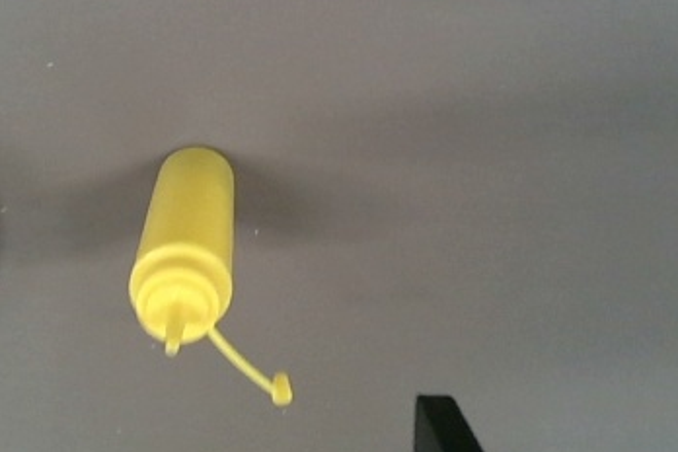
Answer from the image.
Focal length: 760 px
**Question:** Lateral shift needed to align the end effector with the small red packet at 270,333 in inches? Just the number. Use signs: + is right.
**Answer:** not in the image

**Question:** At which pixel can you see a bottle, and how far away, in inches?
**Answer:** 184,246, 13.6 inches

